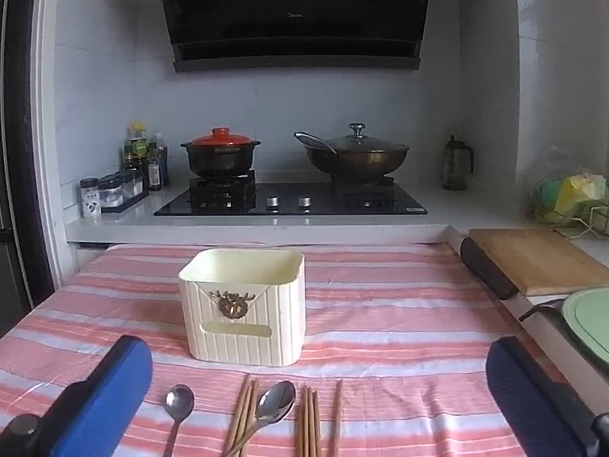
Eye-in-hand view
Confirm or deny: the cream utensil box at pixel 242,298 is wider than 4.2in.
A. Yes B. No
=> A
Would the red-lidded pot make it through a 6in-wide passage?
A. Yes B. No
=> B
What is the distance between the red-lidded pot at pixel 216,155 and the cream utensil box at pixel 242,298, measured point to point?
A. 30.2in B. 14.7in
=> A
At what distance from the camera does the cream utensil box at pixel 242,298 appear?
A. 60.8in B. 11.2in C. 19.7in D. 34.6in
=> C
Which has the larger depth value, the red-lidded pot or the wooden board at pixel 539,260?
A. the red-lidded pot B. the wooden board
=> A
